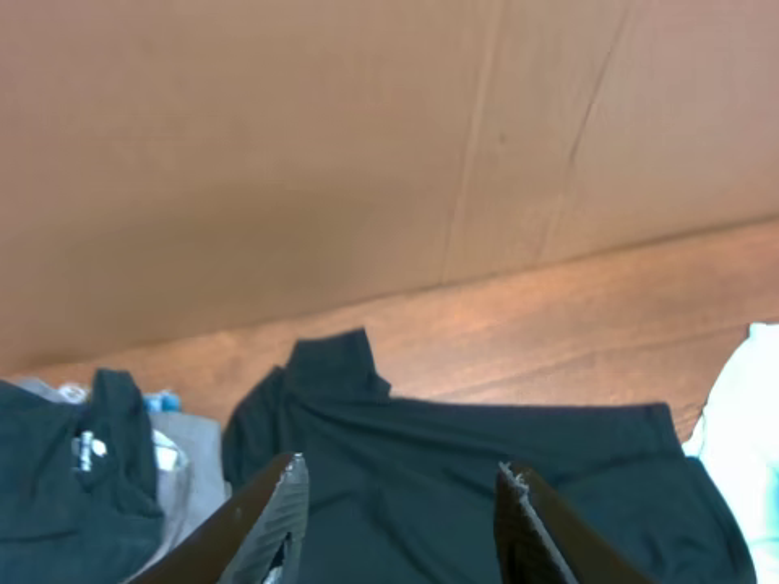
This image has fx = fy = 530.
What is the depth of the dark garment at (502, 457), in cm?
61.9
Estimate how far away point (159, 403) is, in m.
0.58
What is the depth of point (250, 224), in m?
0.56
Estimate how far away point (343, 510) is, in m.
0.57
